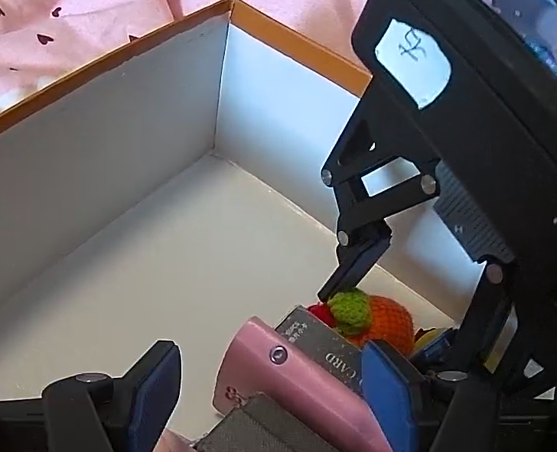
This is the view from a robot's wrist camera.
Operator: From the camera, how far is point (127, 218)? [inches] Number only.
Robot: 12.6
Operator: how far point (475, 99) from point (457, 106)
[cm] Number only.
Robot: 0.5
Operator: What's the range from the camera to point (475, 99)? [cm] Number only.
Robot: 11.2
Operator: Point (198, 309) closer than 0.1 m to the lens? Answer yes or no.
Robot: No.
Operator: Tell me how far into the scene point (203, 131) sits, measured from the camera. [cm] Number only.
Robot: 34.3
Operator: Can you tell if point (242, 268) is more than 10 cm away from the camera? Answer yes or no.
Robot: Yes.
